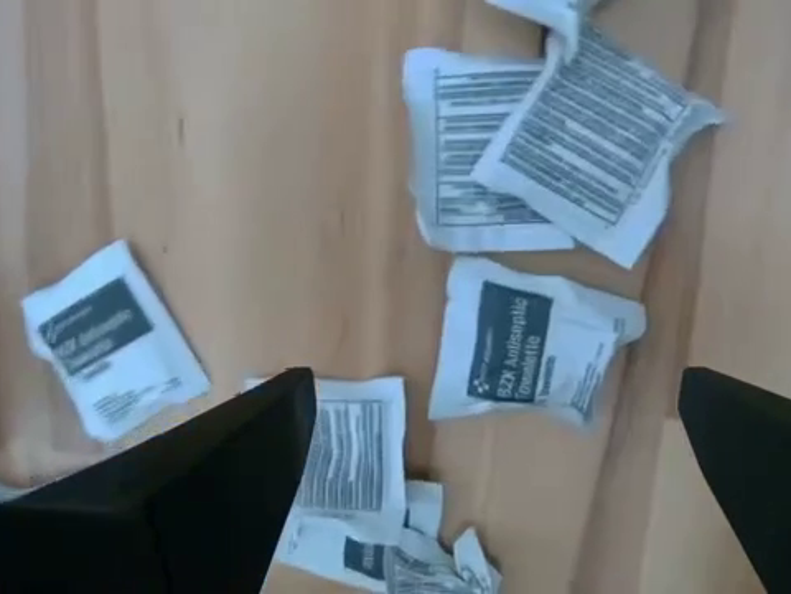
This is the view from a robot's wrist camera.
Operator: How should the TCP move vertically in its camera image, up or down, to point straight at the small white packet at column 580, row 150?
Robot: up
Operator: Tell me the sideways distance I'd have to cover to line up with the white printed packet at column 106, row 335. Use inches. Use signs: + is left.
Robot: 5.0
Operator: I need to line up with the small white packet at column 580, row 150. How far sideways (inches)? Positive means left.
Robot: -0.8
Operator: Along the approach direction, how far must the gripper still advance to reach the small white packet at column 580, row 150 (inches)?
Robot: 1.7
